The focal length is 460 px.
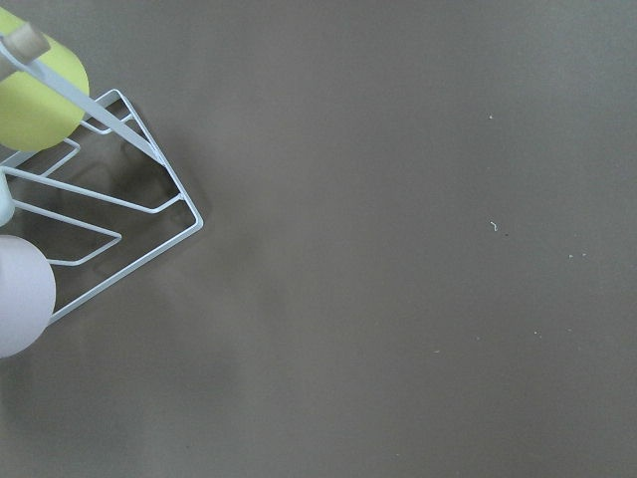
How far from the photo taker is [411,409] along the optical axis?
0.347m

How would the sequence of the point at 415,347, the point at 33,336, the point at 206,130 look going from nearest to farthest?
1. the point at 33,336
2. the point at 415,347
3. the point at 206,130

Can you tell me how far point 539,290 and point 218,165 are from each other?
0.269 metres

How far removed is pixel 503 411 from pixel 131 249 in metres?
0.312

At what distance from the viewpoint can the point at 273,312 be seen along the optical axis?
36.0 cm

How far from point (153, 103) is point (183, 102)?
0.082ft

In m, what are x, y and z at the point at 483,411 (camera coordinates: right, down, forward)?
(0.122, 0.127, 0.345)

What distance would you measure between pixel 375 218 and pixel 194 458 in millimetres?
230

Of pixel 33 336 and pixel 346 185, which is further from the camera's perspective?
pixel 346 185

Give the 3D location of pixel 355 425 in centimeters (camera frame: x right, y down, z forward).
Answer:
(2.8, 13.8, 34.8)

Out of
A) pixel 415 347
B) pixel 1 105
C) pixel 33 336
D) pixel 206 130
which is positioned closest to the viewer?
pixel 1 105

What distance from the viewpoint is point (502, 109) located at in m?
0.368

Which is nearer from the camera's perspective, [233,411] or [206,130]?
[233,411]

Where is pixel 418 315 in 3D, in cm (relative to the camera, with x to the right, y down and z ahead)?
(7.6, 5.6, 35.4)

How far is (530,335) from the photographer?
349 mm

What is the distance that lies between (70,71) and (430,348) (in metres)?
0.309

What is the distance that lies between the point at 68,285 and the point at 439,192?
30.4 centimetres

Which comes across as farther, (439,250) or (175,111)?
(175,111)

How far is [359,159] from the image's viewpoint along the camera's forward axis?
369 millimetres

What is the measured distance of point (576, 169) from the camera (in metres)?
0.360

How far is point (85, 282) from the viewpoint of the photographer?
37.0cm

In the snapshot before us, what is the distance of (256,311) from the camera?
36.1 cm

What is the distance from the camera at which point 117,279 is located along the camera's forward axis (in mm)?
367
